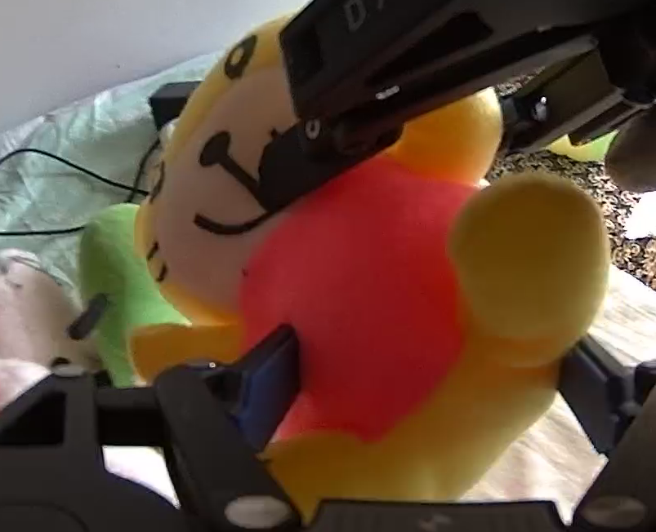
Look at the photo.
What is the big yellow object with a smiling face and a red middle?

It is a plush stuffed toy.

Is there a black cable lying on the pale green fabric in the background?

Yes, there is.

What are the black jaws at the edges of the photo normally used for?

Gripping and holding objects

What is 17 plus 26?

43

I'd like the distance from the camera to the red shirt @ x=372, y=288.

13.0 centimetres

